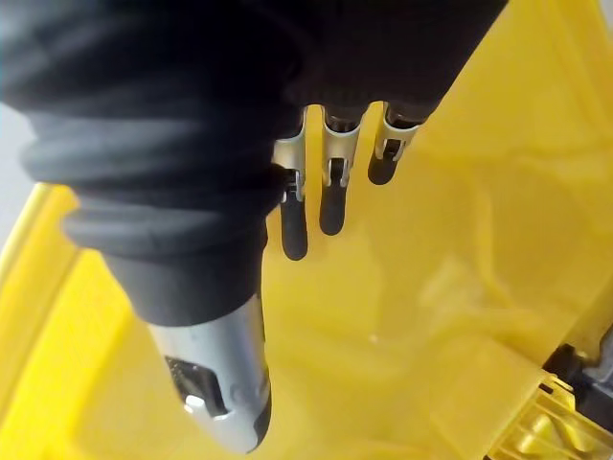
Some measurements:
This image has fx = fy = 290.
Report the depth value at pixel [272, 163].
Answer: 60 mm
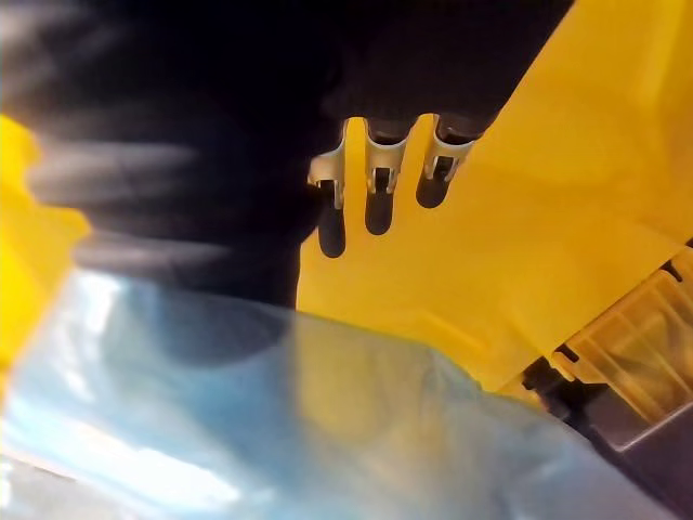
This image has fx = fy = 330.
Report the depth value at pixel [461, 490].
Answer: 180 mm
